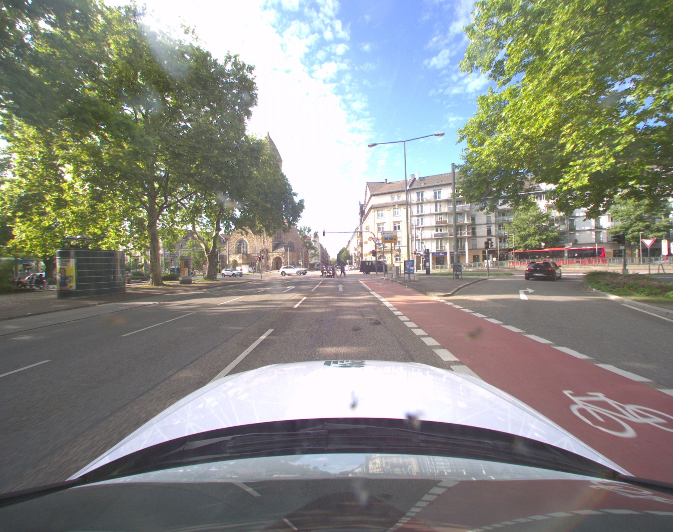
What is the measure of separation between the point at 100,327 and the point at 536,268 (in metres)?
23.5

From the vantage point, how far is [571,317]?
6652mm

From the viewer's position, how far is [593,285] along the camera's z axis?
12639 mm

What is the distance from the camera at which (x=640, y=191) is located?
62.3 ft

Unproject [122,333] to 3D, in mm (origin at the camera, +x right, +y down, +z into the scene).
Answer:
(-5475, 1701, 6317)

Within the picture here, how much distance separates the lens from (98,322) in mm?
8147

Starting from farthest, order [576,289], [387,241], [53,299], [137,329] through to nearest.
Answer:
[387,241], [53,299], [576,289], [137,329]

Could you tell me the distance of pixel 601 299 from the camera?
941cm

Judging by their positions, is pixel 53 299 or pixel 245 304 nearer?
pixel 245 304

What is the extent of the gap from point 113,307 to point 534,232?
189 ft

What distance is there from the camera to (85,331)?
6693 mm

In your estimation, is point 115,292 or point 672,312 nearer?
point 672,312

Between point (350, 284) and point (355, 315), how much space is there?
11.9 meters

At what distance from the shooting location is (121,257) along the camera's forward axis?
16418 mm

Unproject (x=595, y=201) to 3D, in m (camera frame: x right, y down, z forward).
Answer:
(18.18, -4.47, 18.02)

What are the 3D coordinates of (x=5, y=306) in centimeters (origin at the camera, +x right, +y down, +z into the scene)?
(-1543, 192, 1156)

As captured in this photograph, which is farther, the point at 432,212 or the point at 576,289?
the point at 432,212

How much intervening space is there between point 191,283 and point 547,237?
55.7 meters

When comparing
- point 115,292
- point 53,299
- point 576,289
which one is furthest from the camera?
point 115,292

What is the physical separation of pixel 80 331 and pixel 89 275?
10664mm

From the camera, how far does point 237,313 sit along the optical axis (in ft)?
26.6

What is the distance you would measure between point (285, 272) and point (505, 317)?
3654 cm

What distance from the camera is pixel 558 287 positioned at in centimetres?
1346
